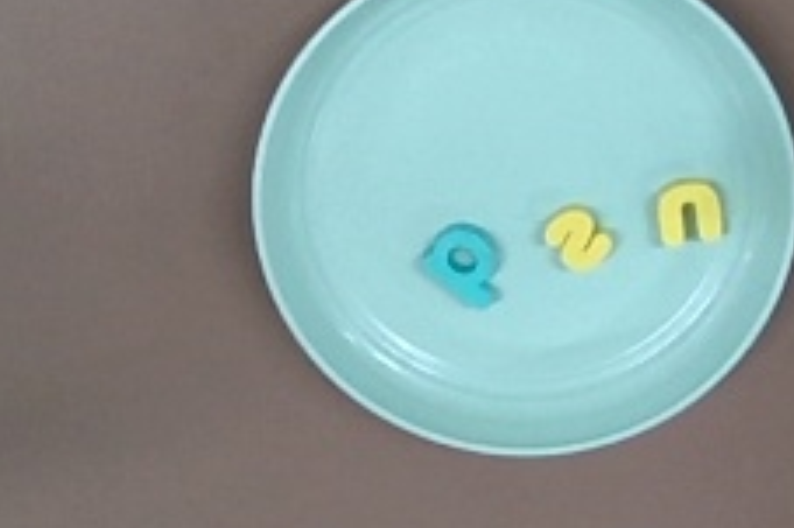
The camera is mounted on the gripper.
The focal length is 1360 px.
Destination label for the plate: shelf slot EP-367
(1) Width across the green plate at (x=477, y=78), please. I need it in m.
Solution: Probably around 0.199 m.
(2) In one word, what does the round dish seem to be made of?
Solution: Plastic
(3) Say the depth of the green plate at (x=477, y=78). I need it in m.
Solution: About 0.496 m.
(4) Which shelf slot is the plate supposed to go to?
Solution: The plate should go to shelf slot EP-367.
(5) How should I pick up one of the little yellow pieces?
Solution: Pinch it gently by its sides.
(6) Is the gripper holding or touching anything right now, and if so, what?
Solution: No gripper is visible in the photo, and nothing appears to be held.
